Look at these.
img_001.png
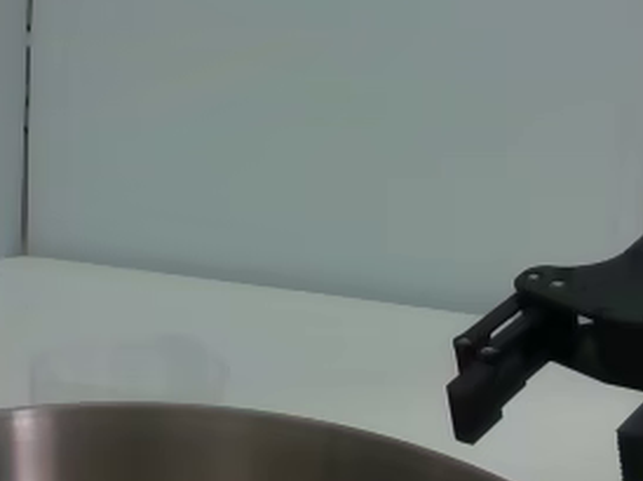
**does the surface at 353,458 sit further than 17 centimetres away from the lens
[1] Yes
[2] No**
1

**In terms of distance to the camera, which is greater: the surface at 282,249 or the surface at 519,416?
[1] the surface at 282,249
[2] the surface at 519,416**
1

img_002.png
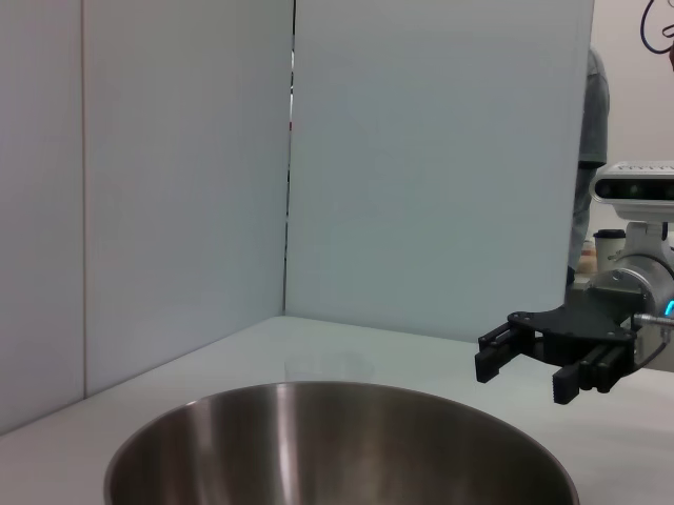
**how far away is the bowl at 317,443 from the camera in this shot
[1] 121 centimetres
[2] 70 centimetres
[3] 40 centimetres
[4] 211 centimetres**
3

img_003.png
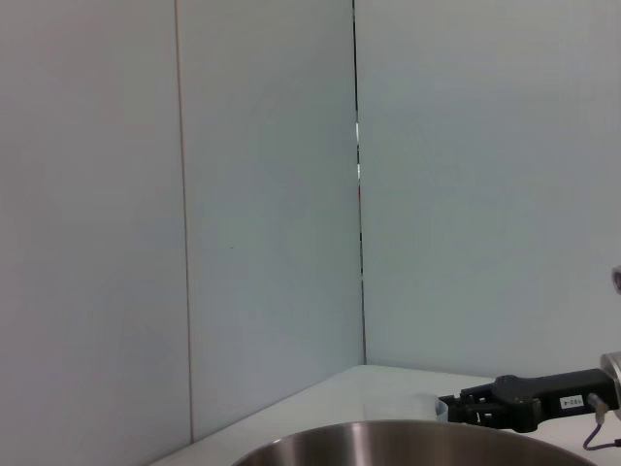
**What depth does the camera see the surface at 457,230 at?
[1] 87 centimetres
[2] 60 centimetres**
1

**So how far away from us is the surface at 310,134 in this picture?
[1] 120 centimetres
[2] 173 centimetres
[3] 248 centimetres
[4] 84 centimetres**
4

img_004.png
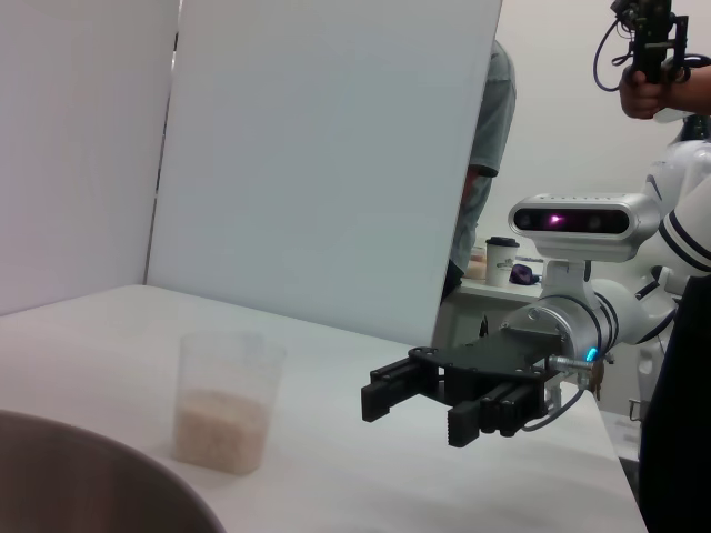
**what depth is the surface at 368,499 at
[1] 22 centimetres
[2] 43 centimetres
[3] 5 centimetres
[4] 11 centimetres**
2

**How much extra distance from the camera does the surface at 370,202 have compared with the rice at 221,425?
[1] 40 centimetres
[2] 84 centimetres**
1

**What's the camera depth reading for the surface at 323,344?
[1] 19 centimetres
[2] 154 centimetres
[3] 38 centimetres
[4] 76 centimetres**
4

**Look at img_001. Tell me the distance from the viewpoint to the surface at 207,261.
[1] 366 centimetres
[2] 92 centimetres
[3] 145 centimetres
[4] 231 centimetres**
2

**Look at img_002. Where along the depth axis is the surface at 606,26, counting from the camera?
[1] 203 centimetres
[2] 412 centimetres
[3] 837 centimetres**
1

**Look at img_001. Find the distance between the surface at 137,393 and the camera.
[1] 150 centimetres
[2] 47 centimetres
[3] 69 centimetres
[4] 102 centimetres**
3

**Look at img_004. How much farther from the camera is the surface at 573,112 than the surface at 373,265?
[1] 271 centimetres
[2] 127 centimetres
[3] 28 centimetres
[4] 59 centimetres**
2

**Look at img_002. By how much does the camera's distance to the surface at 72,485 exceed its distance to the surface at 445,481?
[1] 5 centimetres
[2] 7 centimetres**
2

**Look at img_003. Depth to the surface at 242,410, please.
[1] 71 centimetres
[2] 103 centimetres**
1

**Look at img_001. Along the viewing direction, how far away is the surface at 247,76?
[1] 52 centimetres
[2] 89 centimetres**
2

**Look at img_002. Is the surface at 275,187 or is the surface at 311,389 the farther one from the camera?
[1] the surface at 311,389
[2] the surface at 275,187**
2

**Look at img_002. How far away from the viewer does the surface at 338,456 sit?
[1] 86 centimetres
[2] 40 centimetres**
2

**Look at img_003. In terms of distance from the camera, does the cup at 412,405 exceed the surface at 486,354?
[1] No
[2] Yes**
1

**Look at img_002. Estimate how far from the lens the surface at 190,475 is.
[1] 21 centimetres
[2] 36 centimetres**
2

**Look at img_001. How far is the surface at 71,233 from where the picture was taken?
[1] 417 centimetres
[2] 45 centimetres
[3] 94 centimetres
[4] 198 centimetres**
3

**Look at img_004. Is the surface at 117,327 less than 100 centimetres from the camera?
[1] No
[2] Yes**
2

